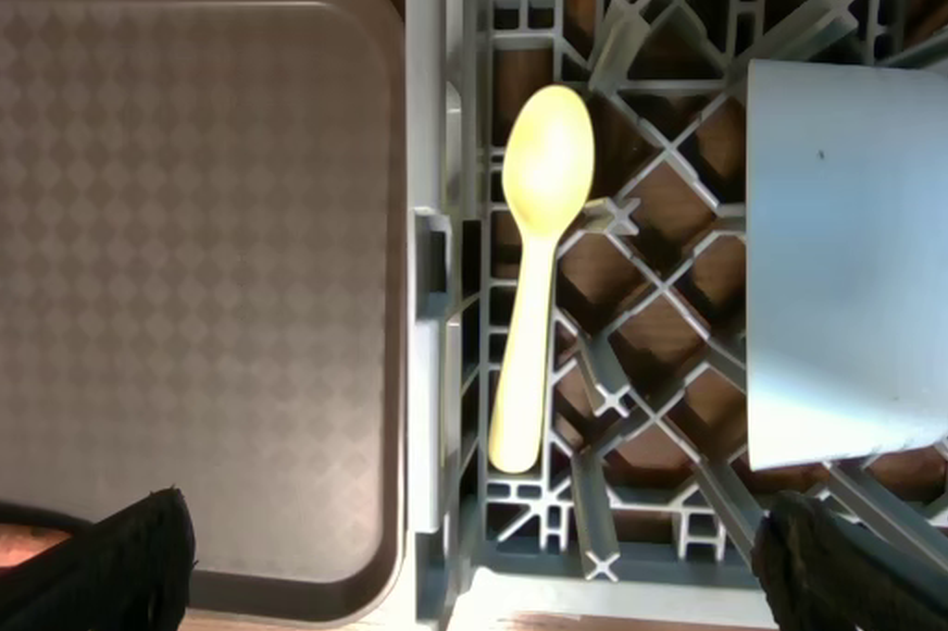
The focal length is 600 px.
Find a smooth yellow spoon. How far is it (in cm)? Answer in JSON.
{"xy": [534, 271], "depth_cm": 23.2}
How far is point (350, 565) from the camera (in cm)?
29.4
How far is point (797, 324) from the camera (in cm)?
13.4
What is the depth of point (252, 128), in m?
0.265
